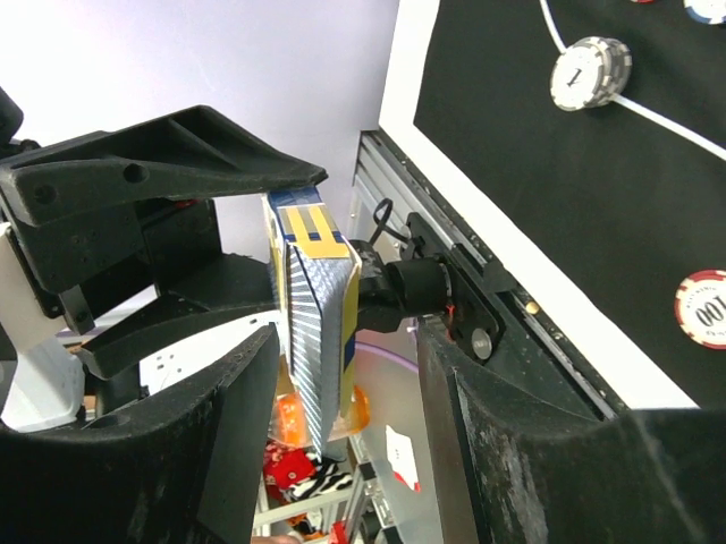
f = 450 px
How far do you reckon the spot at pixel [440, 215] is from the spot at pixel [600, 401], in cm? Round it. -> 25
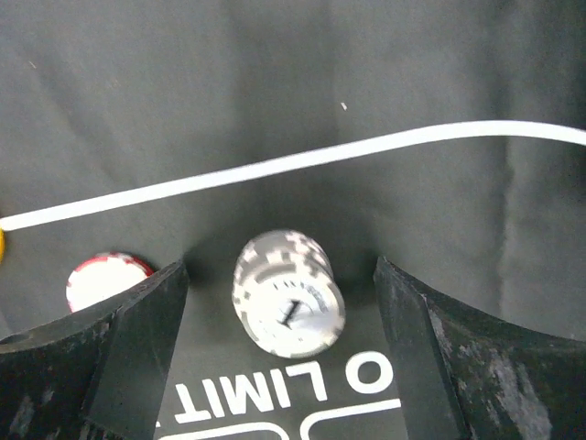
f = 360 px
How far do you reckon the spot at pixel [148, 325] is from the spot at pixel [438, 377], in cm? Round it. -> 8
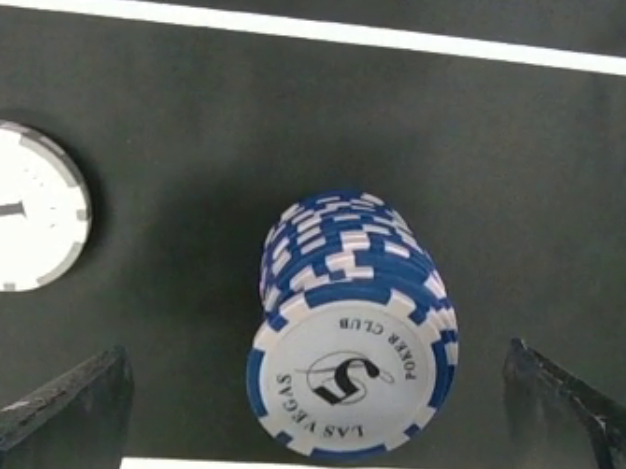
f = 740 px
How far do you reckon the spot at pixel [174, 350] is from the spot at pixel [455, 23], in cm? Round it. -> 11
